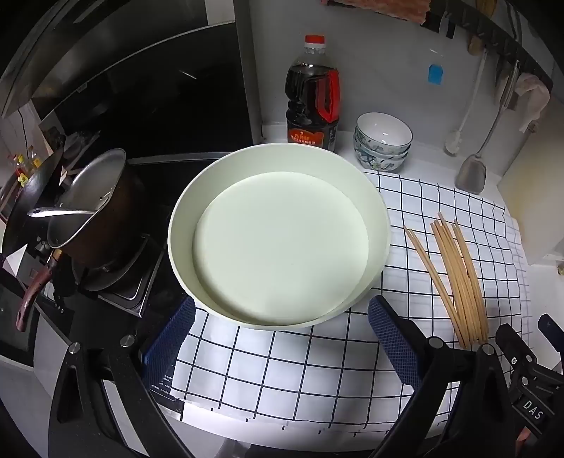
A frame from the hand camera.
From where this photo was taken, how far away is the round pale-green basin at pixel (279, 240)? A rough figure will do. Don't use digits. thirty-one centimetres
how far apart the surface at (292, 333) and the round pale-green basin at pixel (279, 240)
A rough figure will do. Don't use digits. thirteen centimetres
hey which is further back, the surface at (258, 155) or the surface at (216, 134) the surface at (216, 134)
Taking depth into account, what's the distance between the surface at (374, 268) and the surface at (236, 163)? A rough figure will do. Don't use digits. twenty-seven centimetres
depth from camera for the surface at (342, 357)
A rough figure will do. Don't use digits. twenty-four centimetres
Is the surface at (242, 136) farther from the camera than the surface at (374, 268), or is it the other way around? the surface at (242, 136)
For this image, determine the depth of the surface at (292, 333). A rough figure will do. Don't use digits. twenty-six centimetres
